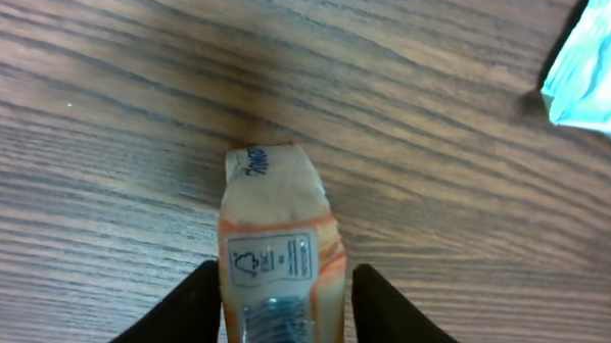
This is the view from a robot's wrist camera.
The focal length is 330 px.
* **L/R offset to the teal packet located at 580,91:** right by 9.6 centimetres
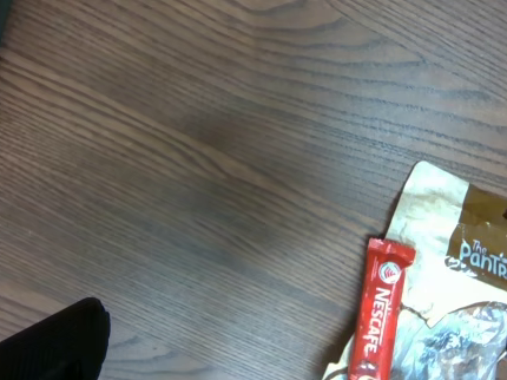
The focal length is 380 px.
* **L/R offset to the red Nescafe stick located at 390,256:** right by 6.2 centimetres
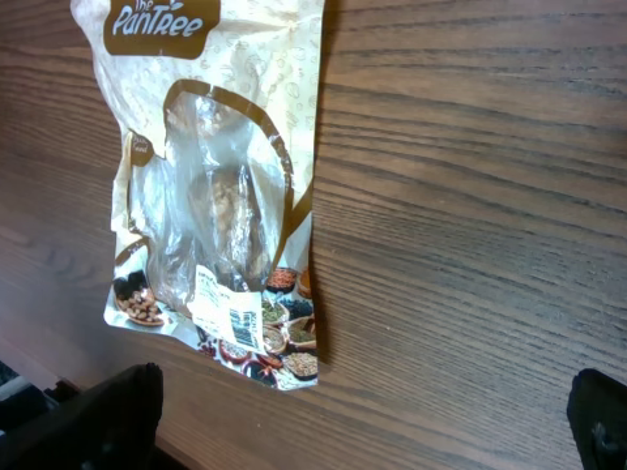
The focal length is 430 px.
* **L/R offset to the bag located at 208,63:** left by 6.4 centimetres
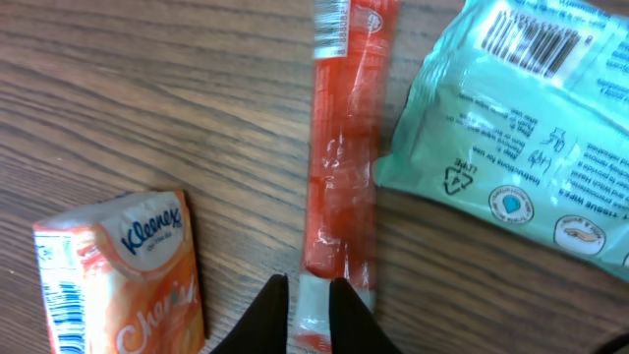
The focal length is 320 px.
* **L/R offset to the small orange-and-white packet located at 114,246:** left by 6.4 centimetres
